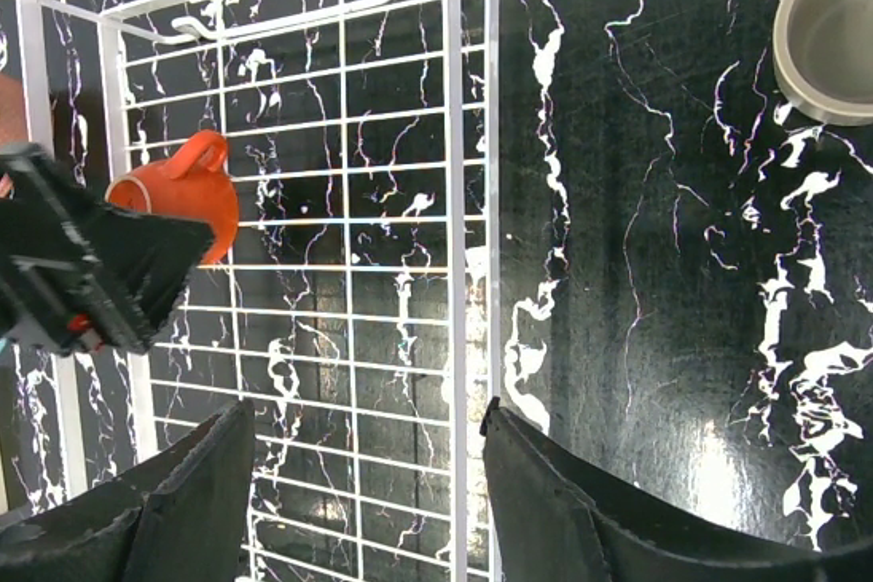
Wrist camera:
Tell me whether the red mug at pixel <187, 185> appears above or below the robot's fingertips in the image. The red mug at pixel <187, 185> appears above the robot's fingertips in the image.
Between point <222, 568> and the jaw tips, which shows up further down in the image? Point <222, 568> is further down in the image.
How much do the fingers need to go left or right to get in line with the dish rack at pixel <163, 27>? The side-to-side move that centers the gripper on the dish rack is 145 millimeters left.
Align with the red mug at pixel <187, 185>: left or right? Relative to my fingers, the red mug at pixel <187, 185> is on my left.
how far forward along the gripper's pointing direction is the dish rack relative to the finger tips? Along where the gripper points, the separation between its tips and the dish rack is 369 millimeters.
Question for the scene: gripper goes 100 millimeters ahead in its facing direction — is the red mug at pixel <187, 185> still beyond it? yes
